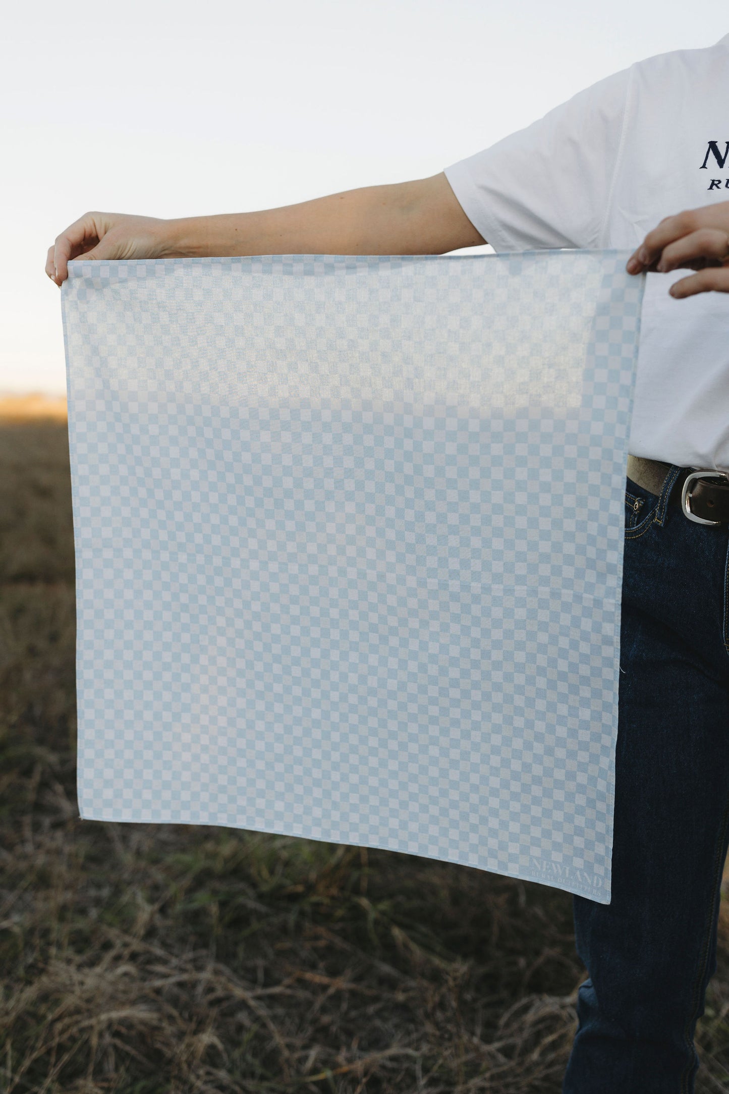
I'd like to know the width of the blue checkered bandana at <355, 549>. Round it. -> Probably around 52 centimetres.
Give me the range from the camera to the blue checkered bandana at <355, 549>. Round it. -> Looks like 113 centimetres.
